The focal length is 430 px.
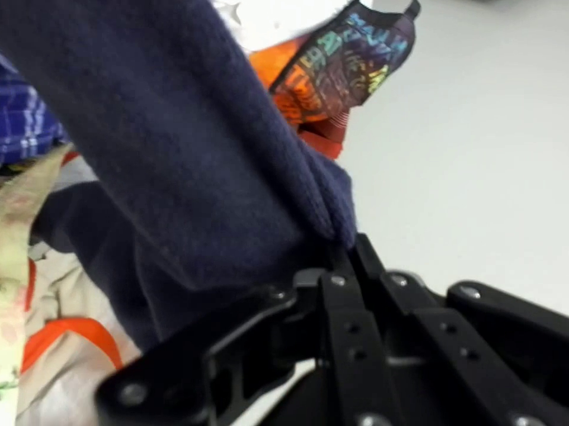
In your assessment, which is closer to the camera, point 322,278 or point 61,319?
point 322,278

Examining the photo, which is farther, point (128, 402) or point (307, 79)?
point (307, 79)

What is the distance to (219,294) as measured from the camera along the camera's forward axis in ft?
0.538

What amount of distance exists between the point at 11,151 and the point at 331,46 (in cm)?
42.0

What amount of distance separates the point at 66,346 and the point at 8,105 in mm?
377

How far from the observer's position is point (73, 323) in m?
0.636

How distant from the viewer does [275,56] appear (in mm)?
579

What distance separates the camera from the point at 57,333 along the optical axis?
2.040 ft

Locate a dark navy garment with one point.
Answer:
[175,136]

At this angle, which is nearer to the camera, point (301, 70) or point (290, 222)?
point (290, 222)

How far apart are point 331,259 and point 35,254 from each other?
588 millimetres

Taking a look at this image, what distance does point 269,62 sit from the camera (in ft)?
1.888

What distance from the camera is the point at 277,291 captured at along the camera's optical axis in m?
0.121

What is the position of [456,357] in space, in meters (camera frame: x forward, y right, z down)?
(0.090, 0.035, 0.029)

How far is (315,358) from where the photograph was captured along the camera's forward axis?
0.124 metres

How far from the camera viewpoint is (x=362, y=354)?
90 mm

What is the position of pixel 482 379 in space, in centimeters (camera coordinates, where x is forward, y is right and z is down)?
(8.2, 3.6, 3.1)

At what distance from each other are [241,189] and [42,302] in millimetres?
610
